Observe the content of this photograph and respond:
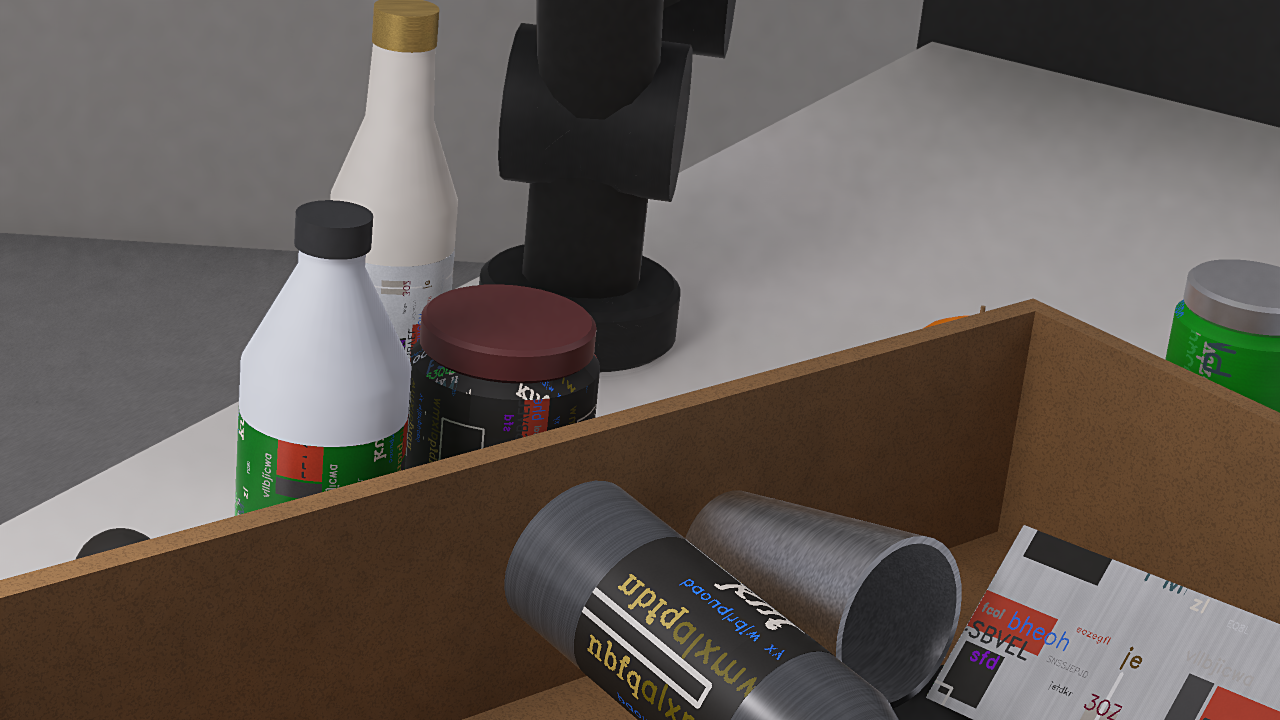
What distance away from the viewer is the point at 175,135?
3.533 meters

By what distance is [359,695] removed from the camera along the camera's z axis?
104.0 centimetres

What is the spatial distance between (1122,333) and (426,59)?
52.3 cm

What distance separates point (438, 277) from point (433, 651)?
24.2 centimetres

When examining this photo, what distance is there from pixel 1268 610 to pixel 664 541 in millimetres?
366

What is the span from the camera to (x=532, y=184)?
142.6 centimetres

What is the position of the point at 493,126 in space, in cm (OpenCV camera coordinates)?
(-19.7, -31.4, 356.2)

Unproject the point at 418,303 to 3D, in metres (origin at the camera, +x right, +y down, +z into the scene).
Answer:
(-0.104, -0.027, 1.242)

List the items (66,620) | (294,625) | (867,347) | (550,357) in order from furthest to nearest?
(867,347), (550,357), (294,625), (66,620)

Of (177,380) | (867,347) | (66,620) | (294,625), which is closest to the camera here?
(66,620)

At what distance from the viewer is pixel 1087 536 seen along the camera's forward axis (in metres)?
1.246

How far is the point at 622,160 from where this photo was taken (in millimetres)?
1384

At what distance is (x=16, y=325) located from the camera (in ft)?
10.823

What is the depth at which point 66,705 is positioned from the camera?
944mm

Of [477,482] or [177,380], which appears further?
[177,380]

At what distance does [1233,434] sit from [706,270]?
47.2 cm

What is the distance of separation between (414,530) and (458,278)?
2.564 metres

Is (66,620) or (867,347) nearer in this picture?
(66,620)

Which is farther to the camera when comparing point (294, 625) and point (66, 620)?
point (294, 625)

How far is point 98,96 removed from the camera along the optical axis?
3.503m

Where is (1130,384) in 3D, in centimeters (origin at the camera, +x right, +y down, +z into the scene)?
(22.4, 1.1, 120.8)

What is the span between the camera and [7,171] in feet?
11.602

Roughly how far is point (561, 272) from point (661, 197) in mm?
69
